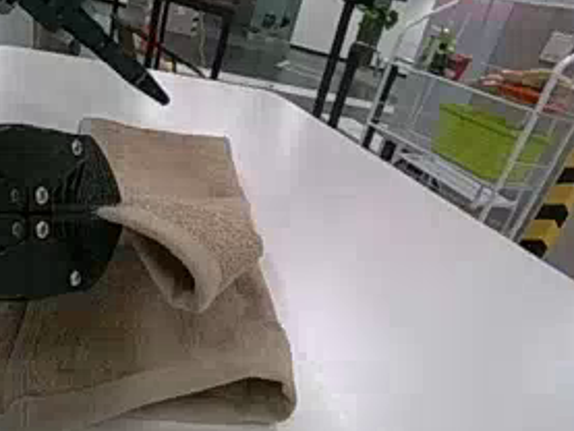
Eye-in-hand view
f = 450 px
the spot at (311, 42)/the spot at (363, 403) closer to camera - the spot at (363, 403)
range offset the spot at (320, 96) behind the spot at (94, 42) - 186.7 centimeters
lens-to-spot at (104, 318) distance - 25.9 centimeters
lens-to-spot at (432, 305) distance - 39.5 centimeters
distance between the spot at (320, 96) and the spot at (94, 42) - 195.5 centimeters
Euclidean distance the spot at (432, 305) to the spot at (558, 181) - 196.4 centimeters
